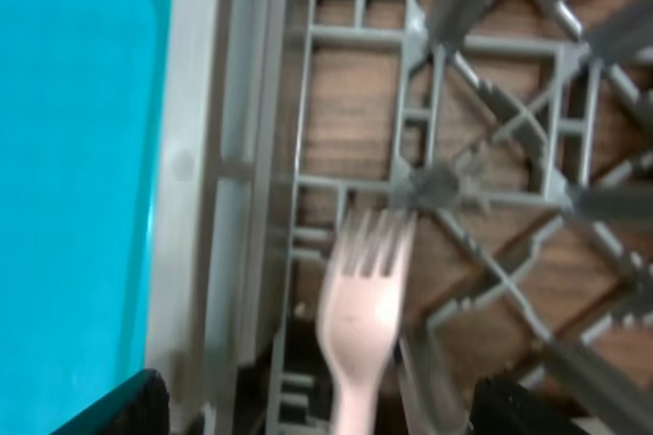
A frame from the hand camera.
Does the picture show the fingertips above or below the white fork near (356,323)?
The fingertips appear below the white fork near (356,323) in the picture.

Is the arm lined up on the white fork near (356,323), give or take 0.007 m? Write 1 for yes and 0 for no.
0

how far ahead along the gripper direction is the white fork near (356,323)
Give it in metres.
Around 0.042 m forward.

